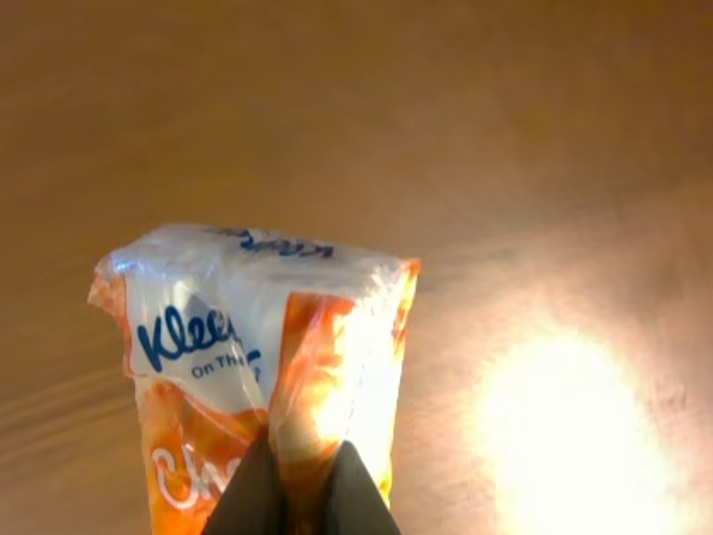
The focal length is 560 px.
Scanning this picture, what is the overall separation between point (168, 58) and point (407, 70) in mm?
129

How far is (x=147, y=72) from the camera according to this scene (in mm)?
280

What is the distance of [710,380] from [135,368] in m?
0.391

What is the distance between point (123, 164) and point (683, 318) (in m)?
0.350

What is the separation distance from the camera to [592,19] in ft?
1.065

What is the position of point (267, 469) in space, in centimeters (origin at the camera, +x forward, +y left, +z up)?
(8.0, 1.3, -2.9)

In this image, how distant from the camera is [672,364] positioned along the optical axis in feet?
1.228

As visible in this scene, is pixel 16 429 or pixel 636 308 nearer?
pixel 16 429

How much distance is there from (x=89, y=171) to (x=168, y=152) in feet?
0.141

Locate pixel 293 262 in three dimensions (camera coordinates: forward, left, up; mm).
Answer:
(96, 11, 1)

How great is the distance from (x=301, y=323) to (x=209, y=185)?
0.230 m

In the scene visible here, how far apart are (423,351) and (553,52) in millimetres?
186

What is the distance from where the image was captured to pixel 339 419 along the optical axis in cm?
8.5

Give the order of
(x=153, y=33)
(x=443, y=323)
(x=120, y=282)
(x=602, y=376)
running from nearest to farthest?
1. (x=120, y=282)
2. (x=153, y=33)
3. (x=443, y=323)
4. (x=602, y=376)

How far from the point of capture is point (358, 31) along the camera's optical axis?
0.981ft

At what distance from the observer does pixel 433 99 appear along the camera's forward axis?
12.35 inches

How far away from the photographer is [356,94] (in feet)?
0.999

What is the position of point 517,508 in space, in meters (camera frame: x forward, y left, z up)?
(0.371, -0.103, -0.156)

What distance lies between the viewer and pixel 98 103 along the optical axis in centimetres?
27.8

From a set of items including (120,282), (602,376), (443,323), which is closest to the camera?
(120,282)

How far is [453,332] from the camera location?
0.340 m

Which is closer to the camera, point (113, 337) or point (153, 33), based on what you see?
point (153, 33)
